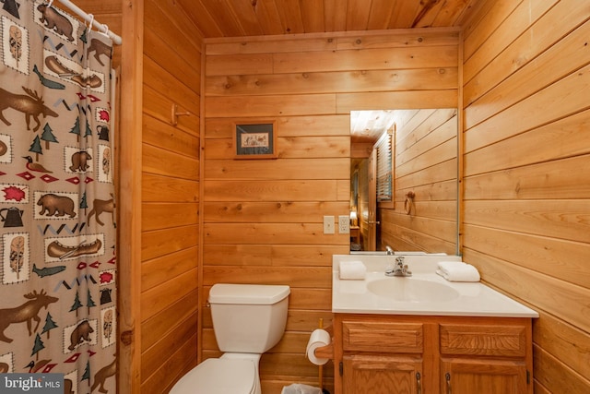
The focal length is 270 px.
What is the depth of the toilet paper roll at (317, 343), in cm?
132.0
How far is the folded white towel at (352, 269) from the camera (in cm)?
156.2
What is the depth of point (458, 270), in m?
1.492
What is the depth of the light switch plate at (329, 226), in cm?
177.5
